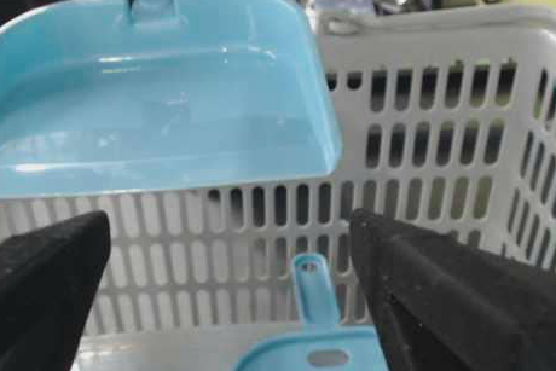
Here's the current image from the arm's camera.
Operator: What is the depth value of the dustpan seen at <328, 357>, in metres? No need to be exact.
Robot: ~0.44 metres
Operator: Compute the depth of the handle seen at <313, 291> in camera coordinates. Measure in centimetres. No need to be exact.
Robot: ~50 centimetres
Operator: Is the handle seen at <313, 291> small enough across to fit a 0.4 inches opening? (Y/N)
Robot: N
